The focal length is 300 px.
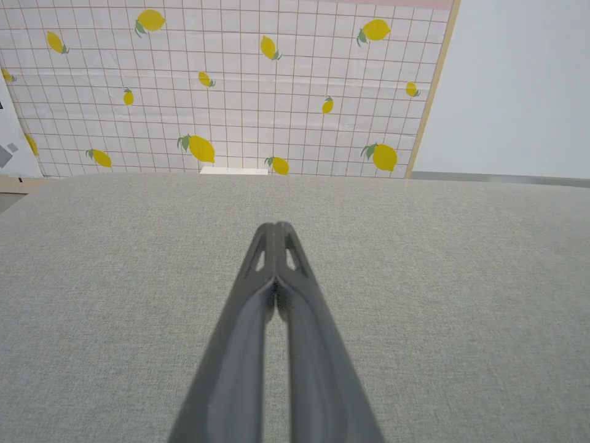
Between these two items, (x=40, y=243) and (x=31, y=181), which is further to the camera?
(x=31, y=181)

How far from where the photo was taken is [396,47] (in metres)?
0.811

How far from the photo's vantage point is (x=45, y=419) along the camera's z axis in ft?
0.561

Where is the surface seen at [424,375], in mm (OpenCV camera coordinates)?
(90, 107, 219)

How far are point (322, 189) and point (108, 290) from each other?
294mm

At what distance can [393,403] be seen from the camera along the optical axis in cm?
20.3

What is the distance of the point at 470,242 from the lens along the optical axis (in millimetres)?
346

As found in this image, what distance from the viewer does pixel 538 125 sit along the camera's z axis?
3.754ft

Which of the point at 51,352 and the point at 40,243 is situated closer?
the point at 51,352

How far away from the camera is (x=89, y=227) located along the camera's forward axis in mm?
324

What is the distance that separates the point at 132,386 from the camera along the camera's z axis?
0.193m

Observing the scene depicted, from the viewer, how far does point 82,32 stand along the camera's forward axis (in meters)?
0.723

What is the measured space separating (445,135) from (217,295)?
1.151 metres

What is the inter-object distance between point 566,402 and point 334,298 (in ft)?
0.555

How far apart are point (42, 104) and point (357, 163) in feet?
3.311

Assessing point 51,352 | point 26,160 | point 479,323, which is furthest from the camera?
point 26,160

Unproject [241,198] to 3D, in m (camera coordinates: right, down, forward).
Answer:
(-0.071, -0.032, 0.395)

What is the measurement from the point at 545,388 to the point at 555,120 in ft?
4.250

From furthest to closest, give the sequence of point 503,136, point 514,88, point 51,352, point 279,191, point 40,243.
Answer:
point 503,136 → point 514,88 → point 279,191 → point 40,243 → point 51,352

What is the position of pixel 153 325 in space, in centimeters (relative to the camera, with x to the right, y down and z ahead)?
(-11.2, 8.2, 22.9)

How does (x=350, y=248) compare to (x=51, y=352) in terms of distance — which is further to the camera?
(x=350, y=248)

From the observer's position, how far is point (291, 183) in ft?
1.476

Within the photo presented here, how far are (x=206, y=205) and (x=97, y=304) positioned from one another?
0.560 feet
